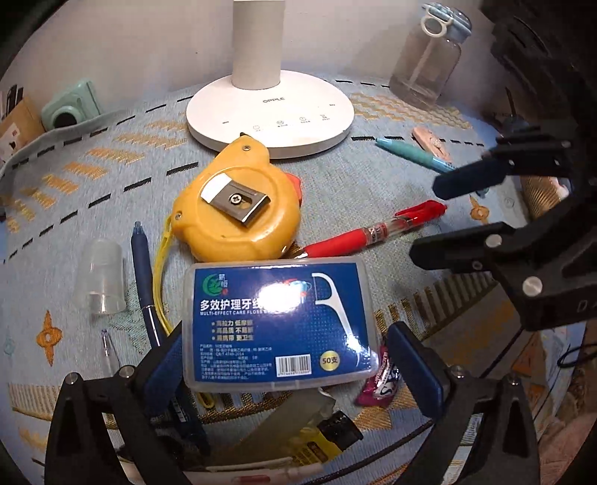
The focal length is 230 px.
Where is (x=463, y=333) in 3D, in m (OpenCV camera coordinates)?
(0.123, 0.055, 0.124)

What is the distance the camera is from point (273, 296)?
0.307 ft

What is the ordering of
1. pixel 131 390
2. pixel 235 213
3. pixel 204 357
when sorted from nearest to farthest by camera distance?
pixel 131 390, pixel 204 357, pixel 235 213

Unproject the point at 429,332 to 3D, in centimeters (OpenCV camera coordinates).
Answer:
(8.8, 4.9, 12.3)

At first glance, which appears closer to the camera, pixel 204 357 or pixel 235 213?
pixel 204 357

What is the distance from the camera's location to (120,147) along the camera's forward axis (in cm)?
16.1

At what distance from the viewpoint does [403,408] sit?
0.103 m

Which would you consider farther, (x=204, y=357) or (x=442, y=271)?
(x=442, y=271)

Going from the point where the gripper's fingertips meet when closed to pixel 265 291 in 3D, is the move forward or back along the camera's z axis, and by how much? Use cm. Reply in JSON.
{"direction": "back", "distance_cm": 3.7}

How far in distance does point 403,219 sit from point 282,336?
0.112m

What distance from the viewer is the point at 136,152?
0.159 m

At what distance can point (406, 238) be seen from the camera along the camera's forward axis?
5.81 inches

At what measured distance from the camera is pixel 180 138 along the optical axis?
167 mm

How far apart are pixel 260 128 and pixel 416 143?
0.539ft

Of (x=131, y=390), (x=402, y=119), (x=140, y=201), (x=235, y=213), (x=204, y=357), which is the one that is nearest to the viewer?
(x=131, y=390)

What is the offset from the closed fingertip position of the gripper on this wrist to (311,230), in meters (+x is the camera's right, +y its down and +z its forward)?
(0.012, -0.051, 0.012)

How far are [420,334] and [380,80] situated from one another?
0.350m

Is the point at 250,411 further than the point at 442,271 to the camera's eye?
No

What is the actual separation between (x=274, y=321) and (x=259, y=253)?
0.032 metres

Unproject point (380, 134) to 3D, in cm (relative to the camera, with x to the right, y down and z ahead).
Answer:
(8.7, -12.2, 19.3)

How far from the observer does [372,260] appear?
138mm

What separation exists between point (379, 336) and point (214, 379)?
9.1cm

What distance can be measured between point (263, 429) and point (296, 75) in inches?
12.23

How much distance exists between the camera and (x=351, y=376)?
84 mm

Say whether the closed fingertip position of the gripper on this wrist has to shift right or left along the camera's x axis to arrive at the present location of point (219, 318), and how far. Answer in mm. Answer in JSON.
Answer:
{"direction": "left", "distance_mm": 29}

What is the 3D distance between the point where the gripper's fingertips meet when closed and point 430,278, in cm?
9.8

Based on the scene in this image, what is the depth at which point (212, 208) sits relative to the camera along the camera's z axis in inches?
4.24
